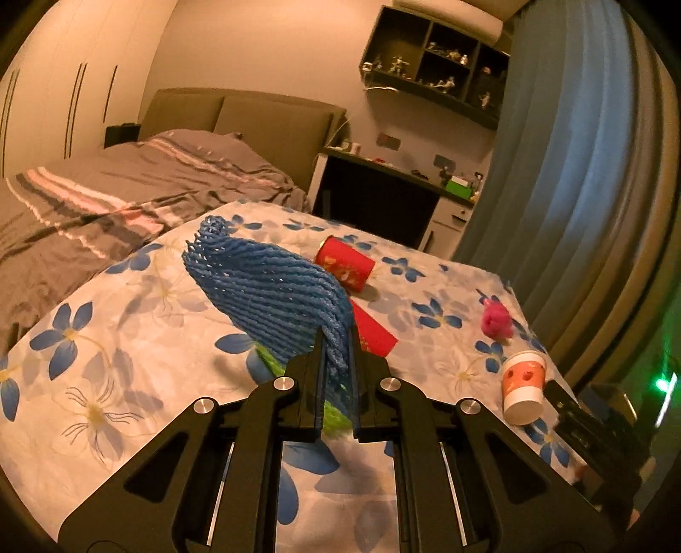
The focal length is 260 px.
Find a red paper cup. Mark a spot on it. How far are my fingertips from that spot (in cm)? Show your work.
Where the fingertips would meet: at (336, 338), depth ≈ 13.1 cm
Red paper cup: at (341, 260), depth ≈ 38.6 cm
Ahead = object depth − fingertip depth = 38.6 − 13.1 = 25.5 cm
Right of the fingertips ≈ 0.7 cm
Down from the fingertips ≈ -5.1 cm
Total distance = √(ahead² + right² + down²) = √(25.5² + 0.7² + (-5.1)²) = 26.0 cm
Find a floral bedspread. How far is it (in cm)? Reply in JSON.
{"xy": [138, 344], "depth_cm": 19.2}
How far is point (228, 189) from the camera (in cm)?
111.4
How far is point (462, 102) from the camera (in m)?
1.32
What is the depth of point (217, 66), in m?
1.55
